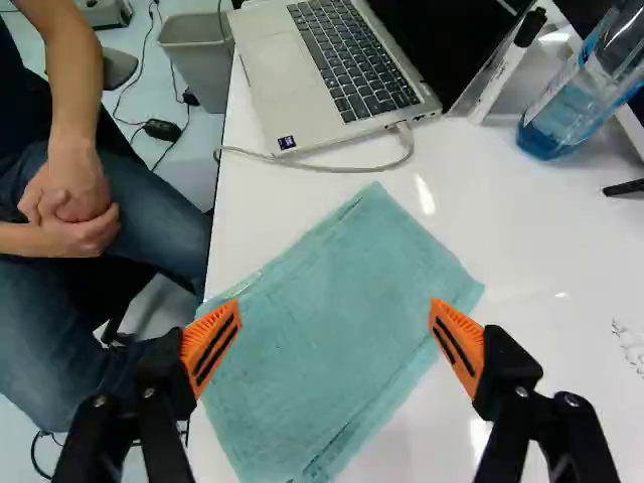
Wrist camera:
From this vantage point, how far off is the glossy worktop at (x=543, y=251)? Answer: 24.6 cm
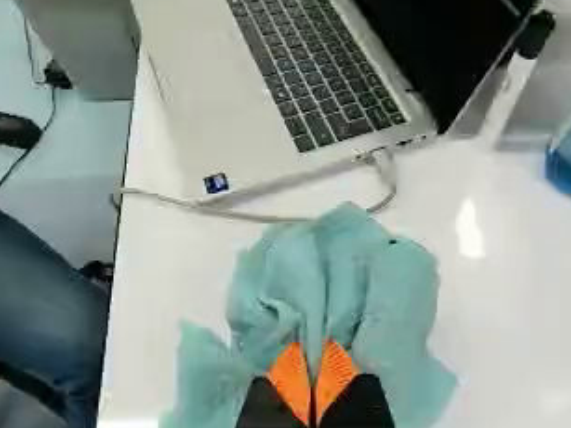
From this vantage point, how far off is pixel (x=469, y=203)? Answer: 37.2 cm
